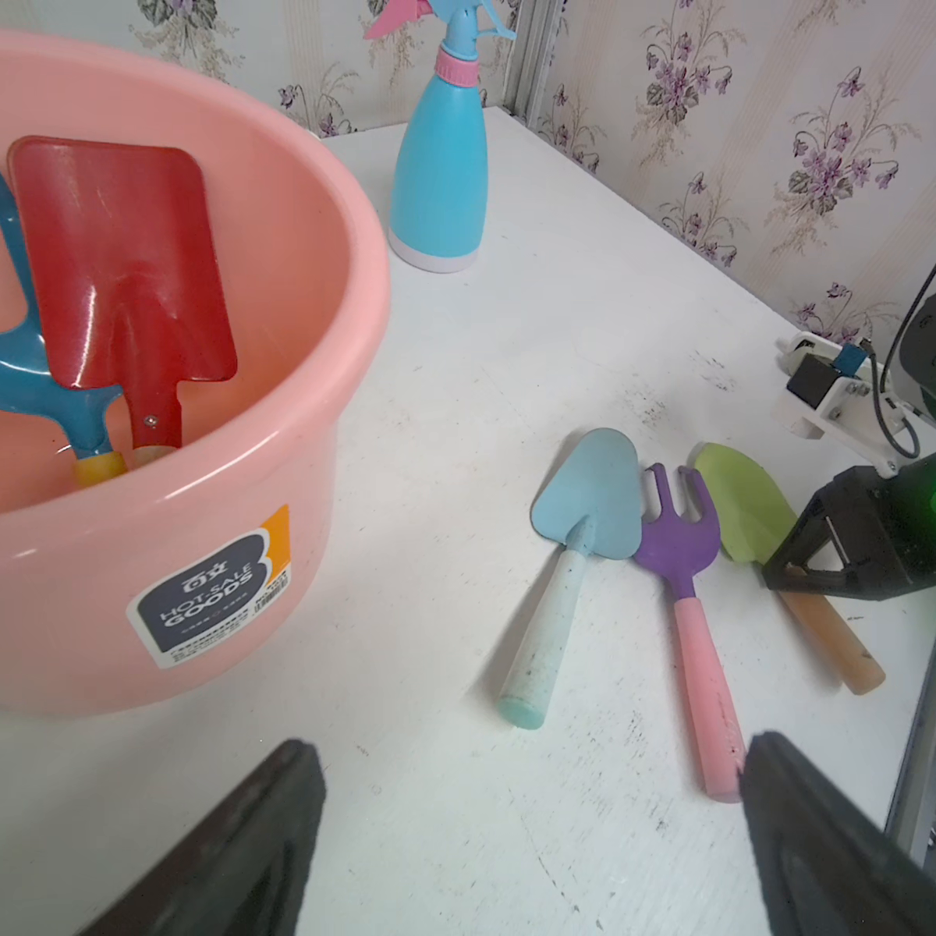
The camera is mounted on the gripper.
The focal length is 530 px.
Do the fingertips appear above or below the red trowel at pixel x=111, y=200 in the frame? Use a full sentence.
The fingertips appear below the red trowel at pixel x=111, y=200 in the frame.
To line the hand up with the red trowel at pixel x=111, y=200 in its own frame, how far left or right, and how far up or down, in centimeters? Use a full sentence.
In the gripper's frame, pointing the fingers straight at the red trowel at pixel x=111, y=200 calls for a shift of 17.3cm left and 8.1cm up.
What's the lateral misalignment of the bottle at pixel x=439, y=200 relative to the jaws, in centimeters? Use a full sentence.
The horizontal offset in the image from the tool tip to the bottle at pixel x=439, y=200 is 7.9cm left.
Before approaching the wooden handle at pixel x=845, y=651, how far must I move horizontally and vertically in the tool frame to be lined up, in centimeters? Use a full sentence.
To line the gripper up with the wooden handle at pixel x=845, y=651 in its own frame, it should move 20.0cm right and 16.8cm down.
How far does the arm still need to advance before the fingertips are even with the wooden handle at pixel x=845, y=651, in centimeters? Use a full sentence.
In the gripper's forward direction, the gap from the tips to the wooden handle at pixel x=845, y=651 measures 18.9cm.
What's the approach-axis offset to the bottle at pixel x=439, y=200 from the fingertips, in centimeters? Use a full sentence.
Only counting the approach direction, the bottle at pixel x=439, y=200 is forward of the fingertip plane by 41.0cm.
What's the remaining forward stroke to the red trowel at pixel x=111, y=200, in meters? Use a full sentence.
Along the gripper's pointing direction, the red trowel at pixel x=111, y=200 lies ahead of the fingertips by 0.173m.
